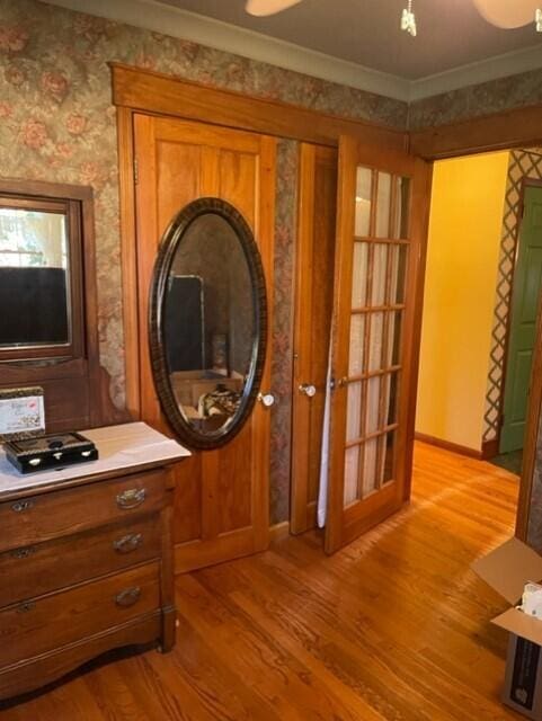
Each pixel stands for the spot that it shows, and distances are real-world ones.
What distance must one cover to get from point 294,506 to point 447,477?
1444 mm

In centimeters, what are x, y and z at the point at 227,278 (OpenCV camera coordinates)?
(-20, -37, 241)

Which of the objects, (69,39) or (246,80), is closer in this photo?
(69,39)

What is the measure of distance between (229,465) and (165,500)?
69 centimetres

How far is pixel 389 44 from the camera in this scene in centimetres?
238

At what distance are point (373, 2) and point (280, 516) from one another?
235cm

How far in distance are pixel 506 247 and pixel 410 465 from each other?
1797 millimetres

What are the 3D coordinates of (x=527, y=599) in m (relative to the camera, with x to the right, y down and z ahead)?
(0.89, 0.83, 1.85)

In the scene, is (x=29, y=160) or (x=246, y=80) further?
(x=246, y=80)

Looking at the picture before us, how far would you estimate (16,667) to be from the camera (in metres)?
1.67

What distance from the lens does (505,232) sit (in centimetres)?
386

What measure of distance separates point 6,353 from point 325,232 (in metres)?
1.60

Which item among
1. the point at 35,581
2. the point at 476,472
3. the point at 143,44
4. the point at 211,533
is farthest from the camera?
the point at 476,472

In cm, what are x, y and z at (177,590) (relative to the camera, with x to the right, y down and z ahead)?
(-42, 104, 240)

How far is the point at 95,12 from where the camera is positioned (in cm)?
192

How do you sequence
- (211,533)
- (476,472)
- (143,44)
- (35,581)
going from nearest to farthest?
(35,581), (143,44), (211,533), (476,472)

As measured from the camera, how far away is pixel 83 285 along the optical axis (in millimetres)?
2051

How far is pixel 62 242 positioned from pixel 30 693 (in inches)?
62.0

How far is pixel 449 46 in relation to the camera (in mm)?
2375

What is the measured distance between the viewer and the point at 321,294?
9.11 feet

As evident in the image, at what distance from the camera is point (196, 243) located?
7.56 ft

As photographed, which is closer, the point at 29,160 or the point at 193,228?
the point at 29,160

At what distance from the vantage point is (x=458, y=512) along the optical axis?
10.6 ft
